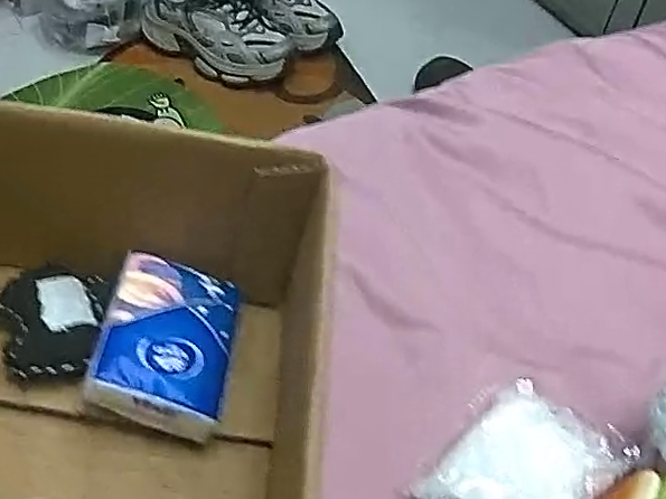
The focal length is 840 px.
**Question:** A card covers exactly one half of the image, right or left. Which half must it be if the blue tissue pack is showing?
**Answer:** right

**Question:** Suppose the picture is rotated 270 degrees counterclockwise. Is the blue tissue pack then in the top or bottom half?
**Answer:** top

